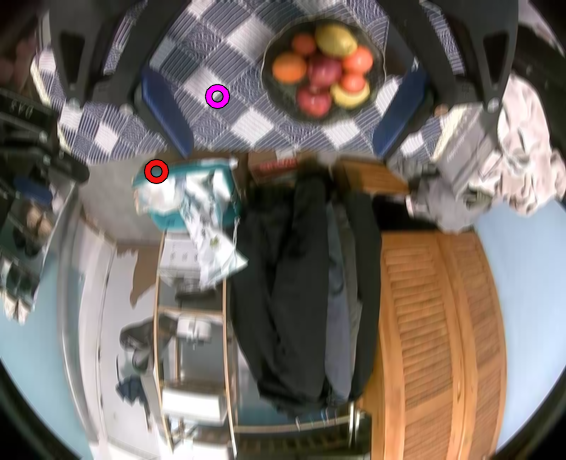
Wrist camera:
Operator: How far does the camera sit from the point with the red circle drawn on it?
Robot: 602 mm
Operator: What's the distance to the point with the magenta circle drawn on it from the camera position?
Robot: 377 mm
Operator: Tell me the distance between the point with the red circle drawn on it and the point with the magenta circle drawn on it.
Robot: 369 mm
